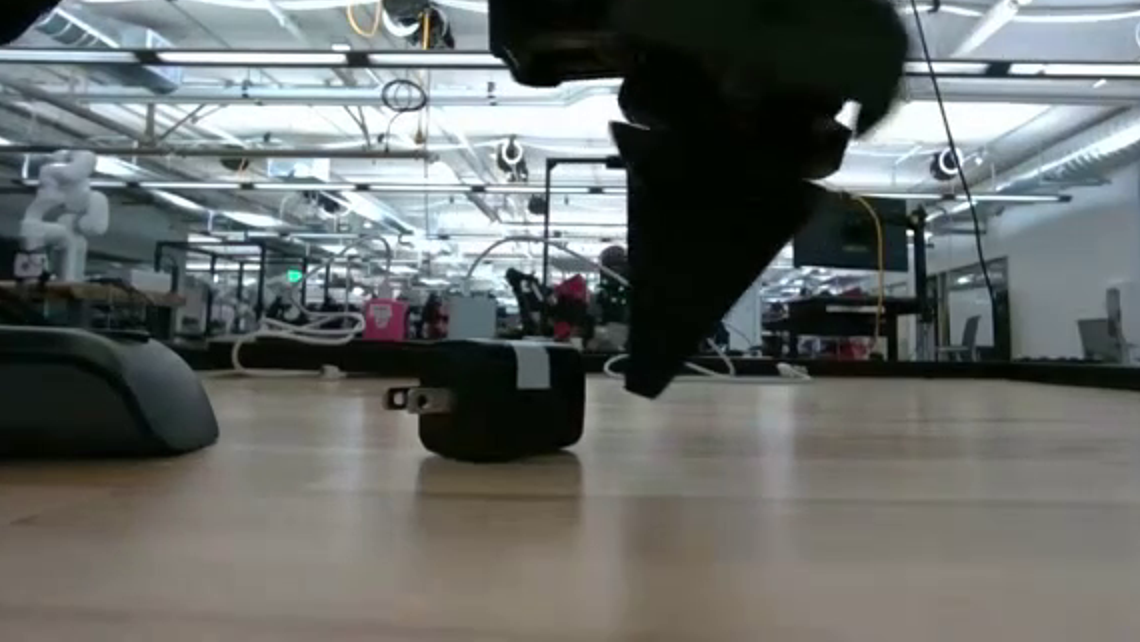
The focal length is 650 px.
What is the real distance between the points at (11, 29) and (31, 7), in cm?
1.2
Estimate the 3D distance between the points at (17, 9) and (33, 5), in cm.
0.8
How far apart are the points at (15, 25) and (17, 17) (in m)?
0.004
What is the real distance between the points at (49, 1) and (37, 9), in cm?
0.6
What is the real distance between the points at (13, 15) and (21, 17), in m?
0.003
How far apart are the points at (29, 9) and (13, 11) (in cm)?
0.6
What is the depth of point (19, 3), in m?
0.275
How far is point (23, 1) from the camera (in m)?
0.274
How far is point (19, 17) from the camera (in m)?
0.274
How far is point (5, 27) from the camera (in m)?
0.273
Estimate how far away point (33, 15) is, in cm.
27.6
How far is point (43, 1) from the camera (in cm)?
27.6
